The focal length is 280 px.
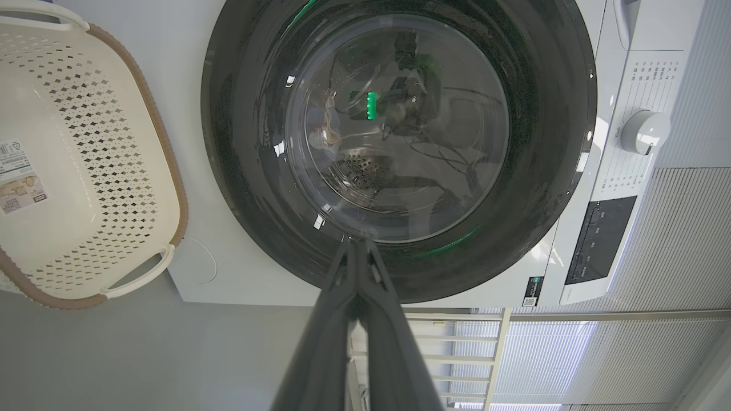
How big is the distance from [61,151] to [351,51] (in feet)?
1.350

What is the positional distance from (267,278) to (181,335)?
255 millimetres

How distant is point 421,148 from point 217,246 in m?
0.366

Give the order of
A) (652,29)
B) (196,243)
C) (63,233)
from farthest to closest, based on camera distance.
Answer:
(196,243) → (63,233) → (652,29)

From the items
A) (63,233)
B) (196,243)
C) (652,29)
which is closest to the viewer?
(652,29)

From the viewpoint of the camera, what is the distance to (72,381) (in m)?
0.350

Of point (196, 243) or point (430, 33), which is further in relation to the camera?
point (196, 243)

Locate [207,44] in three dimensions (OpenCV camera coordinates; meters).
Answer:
(-0.189, -0.187, 0.330)

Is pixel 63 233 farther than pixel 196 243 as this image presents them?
No

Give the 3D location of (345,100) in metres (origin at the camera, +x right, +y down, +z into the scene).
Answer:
(-0.023, -0.126, 0.356)

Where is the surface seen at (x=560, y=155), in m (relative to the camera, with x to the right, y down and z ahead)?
(0.216, -0.047, 0.299)

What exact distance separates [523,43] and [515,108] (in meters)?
0.067

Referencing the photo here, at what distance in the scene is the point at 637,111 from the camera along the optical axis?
31.1cm

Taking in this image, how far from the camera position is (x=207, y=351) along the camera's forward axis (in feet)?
2.041

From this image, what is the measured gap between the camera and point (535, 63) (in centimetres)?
28.0

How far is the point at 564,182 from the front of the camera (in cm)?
30.7

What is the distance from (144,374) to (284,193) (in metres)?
0.420

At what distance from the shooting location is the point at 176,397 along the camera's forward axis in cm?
52.6

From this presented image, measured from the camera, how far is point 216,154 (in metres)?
0.350

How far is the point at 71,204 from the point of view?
14.49 inches

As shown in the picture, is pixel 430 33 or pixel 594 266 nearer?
pixel 430 33

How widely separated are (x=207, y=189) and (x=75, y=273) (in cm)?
17.9

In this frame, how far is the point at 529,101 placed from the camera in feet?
0.983
